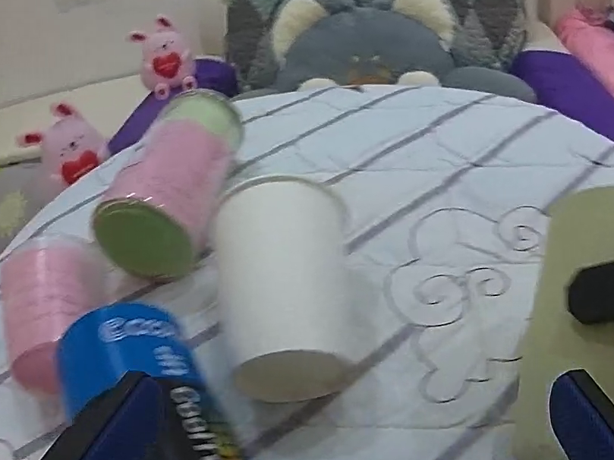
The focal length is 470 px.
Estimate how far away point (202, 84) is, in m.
0.870
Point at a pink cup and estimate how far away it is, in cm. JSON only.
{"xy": [53, 275], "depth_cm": 20.6}
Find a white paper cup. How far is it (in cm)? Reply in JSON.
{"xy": [277, 231], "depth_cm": 20.2}
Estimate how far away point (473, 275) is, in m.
0.252
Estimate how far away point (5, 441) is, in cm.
18.1
